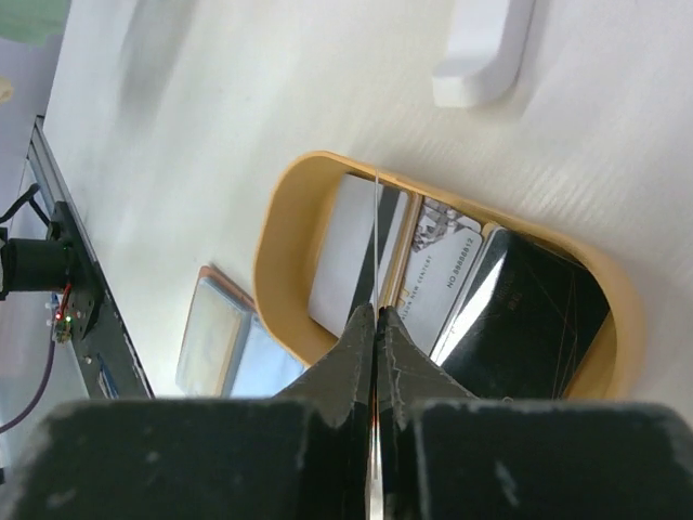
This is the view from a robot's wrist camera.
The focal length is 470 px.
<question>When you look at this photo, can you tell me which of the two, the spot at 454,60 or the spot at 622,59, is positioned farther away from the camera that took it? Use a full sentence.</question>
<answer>Of the spot at 454,60 and the spot at 622,59, the camera is farther from the spot at 454,60.</answer>
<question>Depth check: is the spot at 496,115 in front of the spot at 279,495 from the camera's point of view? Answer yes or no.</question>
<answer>no</answer>
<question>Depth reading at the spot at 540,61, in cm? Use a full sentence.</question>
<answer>The spot at 540,61 appears at a camera distance of 20cm.</answer>
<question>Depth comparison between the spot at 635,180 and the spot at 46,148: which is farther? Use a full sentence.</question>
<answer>Checking the spot at 635,180 against the spot at 46,148, the farther from the camera turns out to be the spot at 46,148.</answer>
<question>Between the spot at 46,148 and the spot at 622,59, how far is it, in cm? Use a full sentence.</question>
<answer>Measured in 3D, the distance from the spot at 622,59 to the spot at 46,148 is 78cm.</answer>
